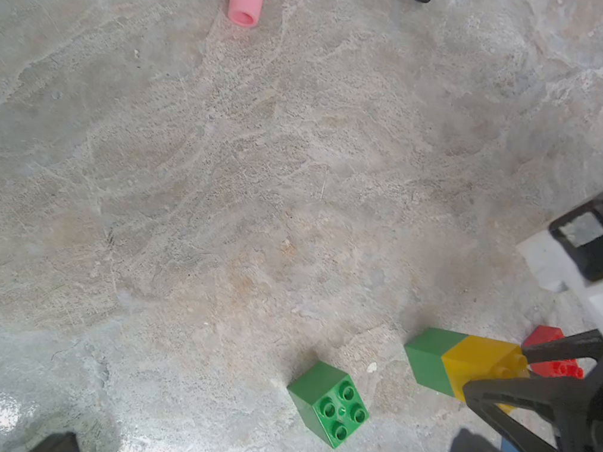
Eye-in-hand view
The spot at pixel [15, 139] and the spot at pixel [359, 310]: which is further from the camera?
spot at pixel [359, 310]
What's the length of the vector from the spot at pixel [25, 343] to the spot at pixel [359, 310]? (in millimetres)
218
Which lies at the greater depth: the spot at pixel [145, 396] or the spot at pixel [590, 230]?
spot at pixel [145, 396]
